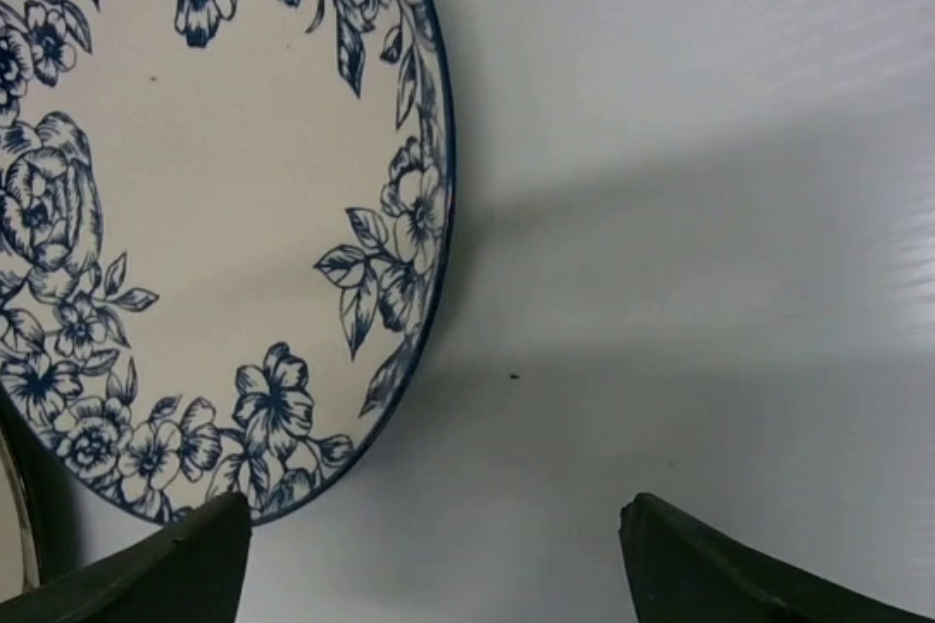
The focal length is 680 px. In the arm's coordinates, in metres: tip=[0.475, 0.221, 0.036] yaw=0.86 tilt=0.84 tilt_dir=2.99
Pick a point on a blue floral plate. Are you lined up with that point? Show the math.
Blue floral plate: at (195, 211)
Where the gripper would land if it went straight down: (514, 463)
Error right in the image ≈ -0.112 m
Error up in the image ≈ 0.072 m
Image right, in the arm's axes = (cos(yaw), sin(yaw)) = (cos(0.86), sin(0.86)) = (0.652, 0.758)
Image up, in the arm's axes = (-sin(yaw), cos(yaw)) = (-0.758, 0.652)
Move = error right * image right + error up * image up = -0.112 * (0.652, 0.758) + 0.072 * (-0.758, 0.652) = (-0.128, -0.038) m
Target = tip + move = (0.475, 0.221) + (-0.128, -0.038) = (0.347, 0.183) m
Distance to move = sqrt((-0.128)^2 + (-0.038)^2) = 0.134 m
Lined up (within 0.02 m)? 0.134 >= 0.02, so no
